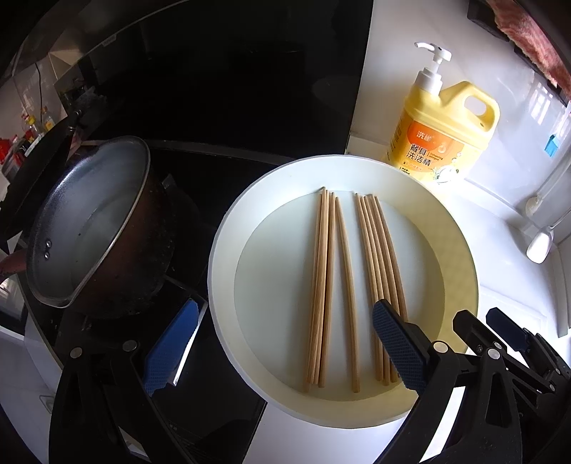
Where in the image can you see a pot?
(93,225)

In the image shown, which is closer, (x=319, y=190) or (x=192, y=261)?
(x=192, y=261)

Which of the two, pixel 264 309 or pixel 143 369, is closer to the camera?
pixel 143 369

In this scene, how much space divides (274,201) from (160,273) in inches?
6.12

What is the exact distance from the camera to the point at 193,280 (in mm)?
220

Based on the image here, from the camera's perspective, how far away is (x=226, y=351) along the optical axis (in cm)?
14.5

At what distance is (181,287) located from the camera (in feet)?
0.635

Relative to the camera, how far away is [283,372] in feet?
0.609

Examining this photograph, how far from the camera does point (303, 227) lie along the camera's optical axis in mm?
265

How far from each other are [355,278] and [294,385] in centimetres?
13.3

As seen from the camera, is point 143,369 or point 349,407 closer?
point 143,369

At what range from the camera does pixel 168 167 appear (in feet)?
1.185

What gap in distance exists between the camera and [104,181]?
0.208 m

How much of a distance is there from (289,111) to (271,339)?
28.7 centimetres

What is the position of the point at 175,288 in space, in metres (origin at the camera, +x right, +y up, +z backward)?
(-0.111, -0.050, -0.197)

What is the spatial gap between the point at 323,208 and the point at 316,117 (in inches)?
5.09

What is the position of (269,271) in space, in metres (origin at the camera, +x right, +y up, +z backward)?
(-0.018, -0.036, -0.238)

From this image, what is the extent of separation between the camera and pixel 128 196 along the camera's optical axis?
22.4 centimetres
